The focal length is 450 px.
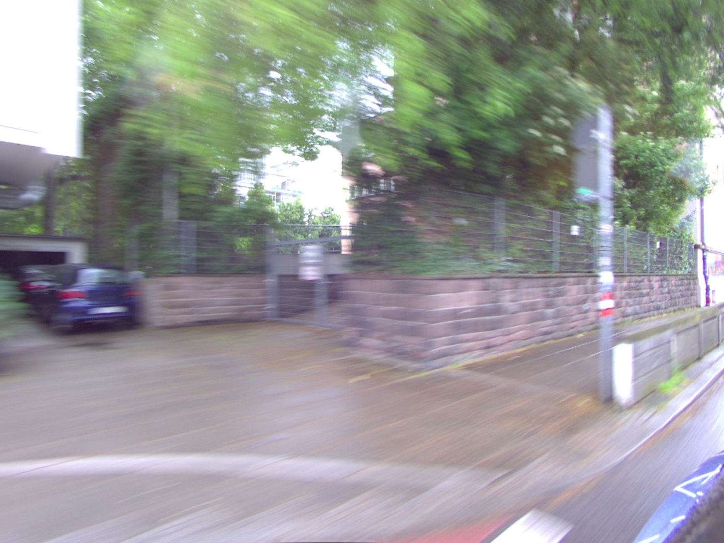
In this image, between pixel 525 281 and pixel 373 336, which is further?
pixel 525 281

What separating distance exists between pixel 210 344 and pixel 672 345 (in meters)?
7.29

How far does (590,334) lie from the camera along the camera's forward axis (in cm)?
1071

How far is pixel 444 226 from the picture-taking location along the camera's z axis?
7.04 meters

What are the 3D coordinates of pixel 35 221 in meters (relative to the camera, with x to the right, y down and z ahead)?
(-16.39, -2.43, 21.40)

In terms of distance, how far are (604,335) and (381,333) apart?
6067 millimetres

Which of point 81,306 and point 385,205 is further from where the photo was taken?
point 81,306

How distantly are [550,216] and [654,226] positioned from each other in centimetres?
791

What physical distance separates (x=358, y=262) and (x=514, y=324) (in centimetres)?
305

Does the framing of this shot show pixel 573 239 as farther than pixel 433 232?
Yes

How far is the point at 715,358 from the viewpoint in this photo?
8.08 m

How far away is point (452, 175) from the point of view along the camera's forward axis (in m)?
7.12

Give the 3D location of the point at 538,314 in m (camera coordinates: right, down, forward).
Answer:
(3.44, 0.81, 9.09)

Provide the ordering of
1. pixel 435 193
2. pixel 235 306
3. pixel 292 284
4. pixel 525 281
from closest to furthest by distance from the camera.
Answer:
pixel 435 193, pixel 525 281, pixel 235 306, pixel 292 284

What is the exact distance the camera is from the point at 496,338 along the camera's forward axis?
793 centimetres

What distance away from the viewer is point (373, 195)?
24.8 feet

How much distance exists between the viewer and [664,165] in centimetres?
1424

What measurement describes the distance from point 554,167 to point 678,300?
1156cm

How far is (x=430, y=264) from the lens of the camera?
266 inches

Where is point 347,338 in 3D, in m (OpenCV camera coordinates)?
(-0.26, 1.12, 7.90)

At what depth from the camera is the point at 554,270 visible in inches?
386

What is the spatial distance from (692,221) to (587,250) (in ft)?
34.0

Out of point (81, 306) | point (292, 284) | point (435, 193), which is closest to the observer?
point (435, 193)
